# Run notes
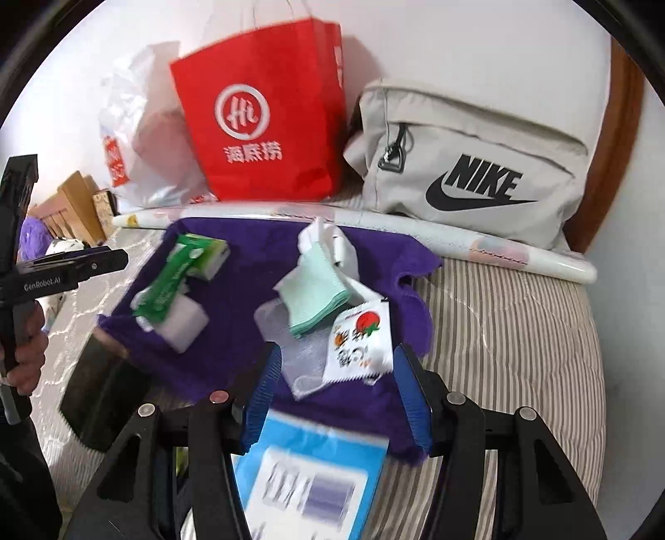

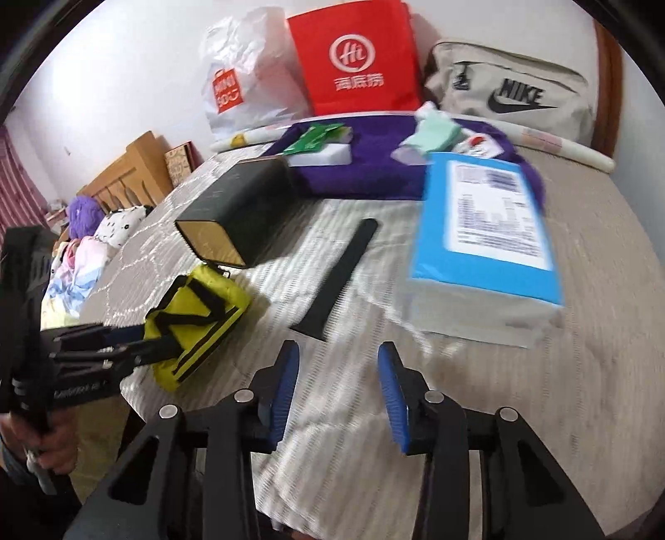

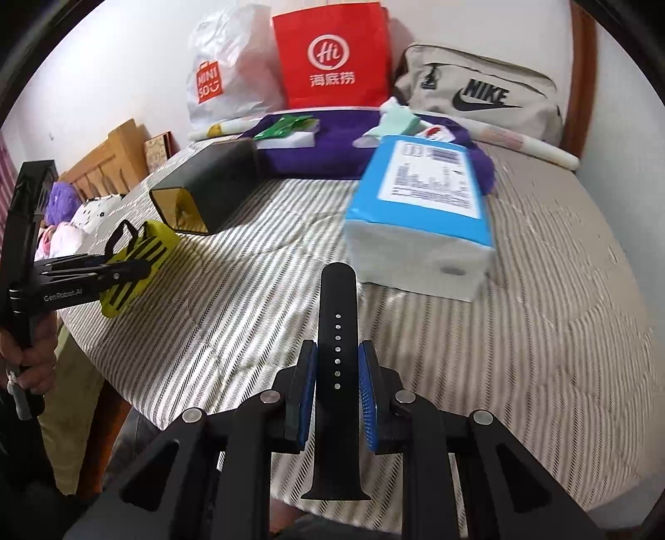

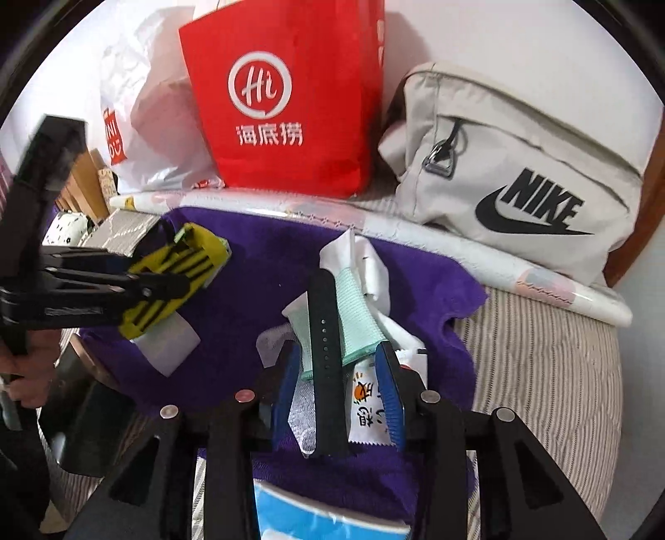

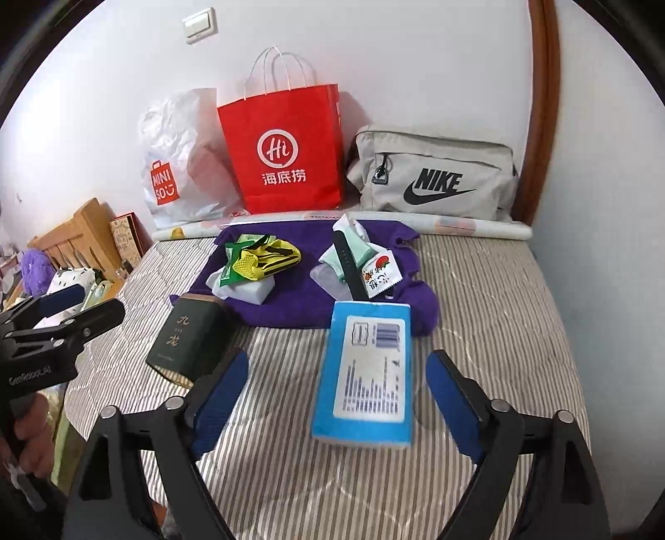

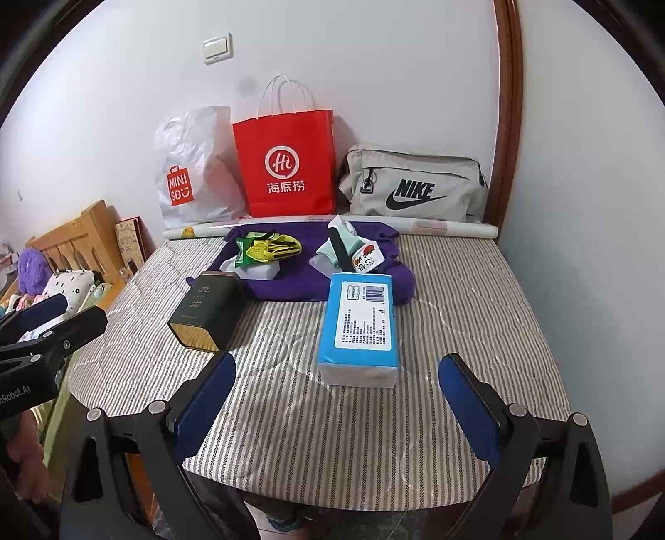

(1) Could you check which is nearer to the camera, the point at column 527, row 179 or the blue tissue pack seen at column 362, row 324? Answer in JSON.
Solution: {"result": "blue tissue pack seen at column 362, row 324"}
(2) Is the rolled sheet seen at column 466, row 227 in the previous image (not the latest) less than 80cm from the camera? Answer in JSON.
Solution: {"result": true}
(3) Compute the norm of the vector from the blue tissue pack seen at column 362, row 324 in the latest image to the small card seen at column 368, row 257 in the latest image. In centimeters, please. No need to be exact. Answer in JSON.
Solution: {"result_cm": 17}
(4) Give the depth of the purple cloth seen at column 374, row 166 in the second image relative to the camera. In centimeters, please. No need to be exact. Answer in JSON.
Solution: {"result_cm": 24}
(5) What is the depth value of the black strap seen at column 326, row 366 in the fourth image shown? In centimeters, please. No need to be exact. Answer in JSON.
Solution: {"result_cm": 17}
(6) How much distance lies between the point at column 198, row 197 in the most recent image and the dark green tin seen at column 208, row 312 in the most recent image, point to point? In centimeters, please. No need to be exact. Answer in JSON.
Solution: {"result_cm": 38}
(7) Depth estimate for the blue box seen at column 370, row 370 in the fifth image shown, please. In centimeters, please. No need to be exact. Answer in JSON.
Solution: {"result_cm": 23}
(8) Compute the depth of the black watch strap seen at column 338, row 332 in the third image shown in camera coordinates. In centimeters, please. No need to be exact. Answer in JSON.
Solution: {"result_cm": 13}
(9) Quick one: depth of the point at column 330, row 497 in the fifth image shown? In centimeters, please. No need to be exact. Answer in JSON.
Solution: {"result_cm": 19}
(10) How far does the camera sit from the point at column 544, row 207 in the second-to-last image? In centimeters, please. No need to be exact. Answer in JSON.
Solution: {"result_cm": 48}
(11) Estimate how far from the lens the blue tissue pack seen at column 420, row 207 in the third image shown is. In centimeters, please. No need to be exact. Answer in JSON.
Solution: {"result_cm": 14}
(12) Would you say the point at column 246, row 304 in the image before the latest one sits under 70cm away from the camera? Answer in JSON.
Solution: {"result": true}
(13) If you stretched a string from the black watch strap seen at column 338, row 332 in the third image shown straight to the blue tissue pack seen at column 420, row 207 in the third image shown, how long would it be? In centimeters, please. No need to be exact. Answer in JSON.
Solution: {"result_cm": 9}
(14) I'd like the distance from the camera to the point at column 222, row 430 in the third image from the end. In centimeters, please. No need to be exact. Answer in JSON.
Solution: {"result_cm": 6}
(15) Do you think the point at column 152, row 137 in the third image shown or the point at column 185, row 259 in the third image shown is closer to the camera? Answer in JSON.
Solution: {"result": "point at column 185, row 259 in the third image shown"}
